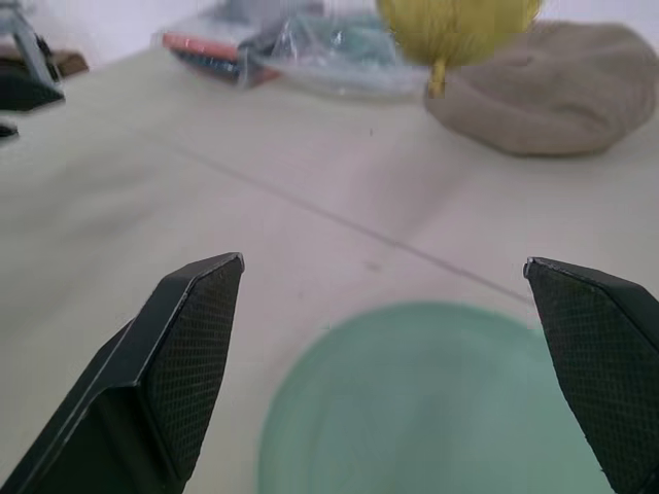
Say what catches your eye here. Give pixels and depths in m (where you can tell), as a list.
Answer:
- fruit (458, 25)
- plate (432, 402): 0.231 m

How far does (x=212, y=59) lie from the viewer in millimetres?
572

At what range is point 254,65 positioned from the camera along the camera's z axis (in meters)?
0.581

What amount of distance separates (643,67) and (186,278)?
0.530 meters

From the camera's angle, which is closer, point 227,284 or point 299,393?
point 227,284

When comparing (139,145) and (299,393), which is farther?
(139,145)

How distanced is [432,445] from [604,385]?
0.535ft

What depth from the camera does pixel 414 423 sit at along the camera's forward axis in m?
0.223

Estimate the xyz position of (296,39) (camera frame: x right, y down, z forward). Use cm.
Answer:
(-4.0, -29.8, 58.1)

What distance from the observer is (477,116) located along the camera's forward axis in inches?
17.03

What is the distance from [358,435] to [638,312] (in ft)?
0.588

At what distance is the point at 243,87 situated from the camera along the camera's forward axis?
591mm

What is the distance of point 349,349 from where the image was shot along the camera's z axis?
251mm

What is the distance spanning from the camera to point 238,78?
1.930 feet

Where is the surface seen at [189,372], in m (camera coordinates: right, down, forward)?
(-0.023, 0.021, 0.069)

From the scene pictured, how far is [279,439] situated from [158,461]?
0.162 m

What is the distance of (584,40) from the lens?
17.36 inches

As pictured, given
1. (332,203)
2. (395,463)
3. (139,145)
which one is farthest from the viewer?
(139,145)
